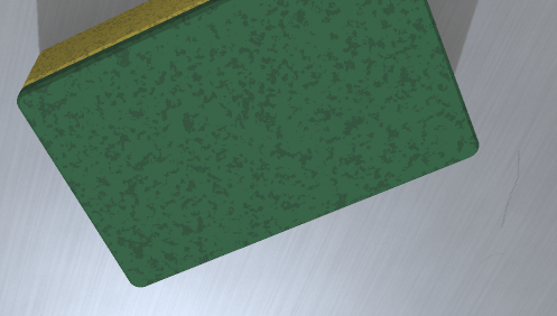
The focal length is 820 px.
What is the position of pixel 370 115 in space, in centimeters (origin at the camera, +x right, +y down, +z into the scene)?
(2.5, -1.1, 22.6)

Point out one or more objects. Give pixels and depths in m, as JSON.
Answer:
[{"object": "sponge", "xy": [252, 98], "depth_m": 0.220}]

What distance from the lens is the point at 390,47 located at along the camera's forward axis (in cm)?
21.7

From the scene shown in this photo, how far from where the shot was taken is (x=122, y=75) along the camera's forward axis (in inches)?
8.44

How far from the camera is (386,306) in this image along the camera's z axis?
11.84 inches

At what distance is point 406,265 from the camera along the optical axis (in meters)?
0.293

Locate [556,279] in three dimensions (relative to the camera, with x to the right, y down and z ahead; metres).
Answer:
(0.098, 0.043, 0.301)

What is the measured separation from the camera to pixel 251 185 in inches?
9.16

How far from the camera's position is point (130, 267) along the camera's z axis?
0.242 meters

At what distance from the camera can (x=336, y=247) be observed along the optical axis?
287 millimetres

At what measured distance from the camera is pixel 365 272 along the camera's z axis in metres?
0.293
